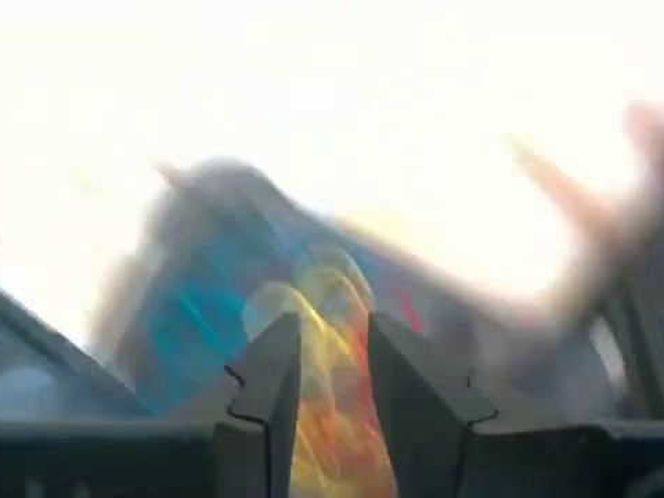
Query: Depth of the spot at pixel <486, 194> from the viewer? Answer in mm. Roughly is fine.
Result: About 267 millimeters.
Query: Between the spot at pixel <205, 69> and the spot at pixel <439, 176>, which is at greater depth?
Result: The spot at pixel <439, 176>.
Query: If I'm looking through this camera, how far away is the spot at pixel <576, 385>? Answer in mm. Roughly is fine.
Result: About 293 millimeters.
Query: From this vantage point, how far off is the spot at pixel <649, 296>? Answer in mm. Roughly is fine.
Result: About 290 millimeters.
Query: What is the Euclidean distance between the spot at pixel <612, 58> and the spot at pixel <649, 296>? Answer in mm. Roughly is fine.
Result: About 144 millimeters.
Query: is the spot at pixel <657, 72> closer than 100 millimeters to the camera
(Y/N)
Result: N.
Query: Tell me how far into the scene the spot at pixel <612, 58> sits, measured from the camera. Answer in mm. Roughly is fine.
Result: About 277 millimeters.
